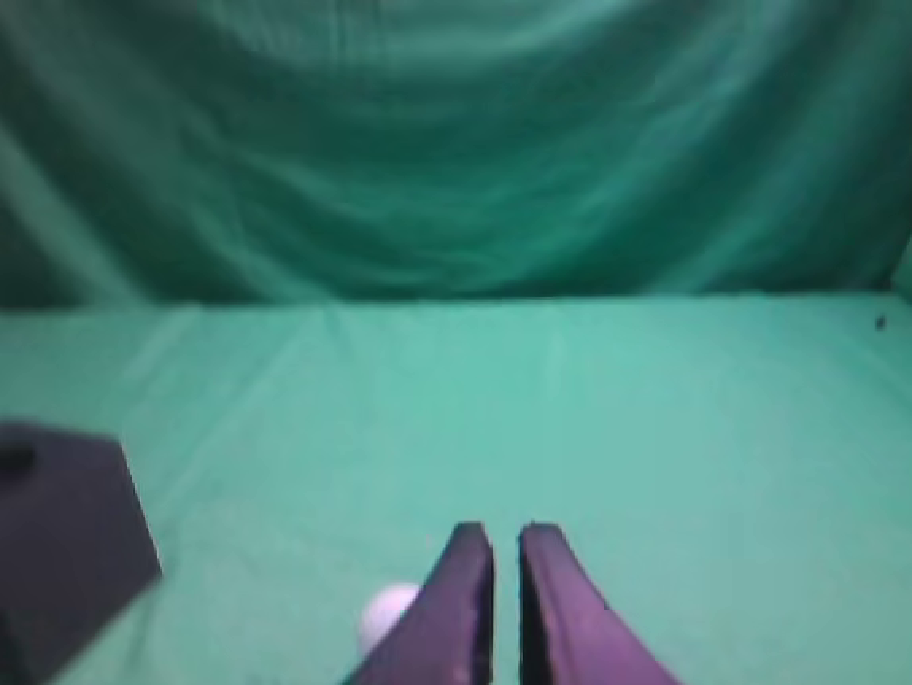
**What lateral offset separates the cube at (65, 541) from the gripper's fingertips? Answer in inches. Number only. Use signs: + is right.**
-8

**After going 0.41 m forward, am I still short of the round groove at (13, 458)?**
nope

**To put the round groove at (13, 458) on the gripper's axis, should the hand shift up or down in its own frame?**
down

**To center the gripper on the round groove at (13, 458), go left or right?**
left

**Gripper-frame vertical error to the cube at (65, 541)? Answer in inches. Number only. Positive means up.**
-6

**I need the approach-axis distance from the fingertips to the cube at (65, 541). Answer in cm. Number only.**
20

